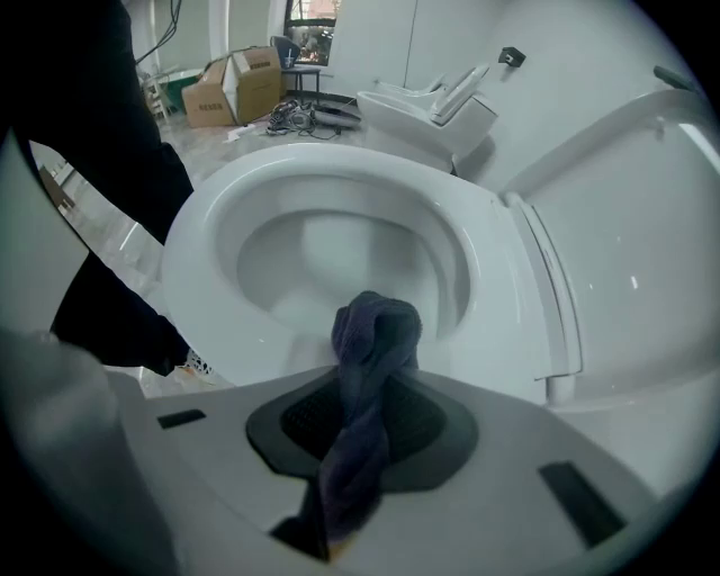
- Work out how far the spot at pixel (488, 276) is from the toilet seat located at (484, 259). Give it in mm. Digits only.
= 26
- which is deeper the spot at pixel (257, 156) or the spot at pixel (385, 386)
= spot at pixel (257, 156)
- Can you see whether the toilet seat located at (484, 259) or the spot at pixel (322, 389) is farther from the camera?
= toilet seat located at (484, 259)
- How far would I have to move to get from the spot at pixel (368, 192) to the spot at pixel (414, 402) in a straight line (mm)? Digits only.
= 278
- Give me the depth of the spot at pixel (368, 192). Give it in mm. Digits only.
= 257
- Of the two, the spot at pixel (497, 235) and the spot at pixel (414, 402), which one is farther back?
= spot at pixel (497, 235)
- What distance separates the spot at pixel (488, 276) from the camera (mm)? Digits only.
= 206
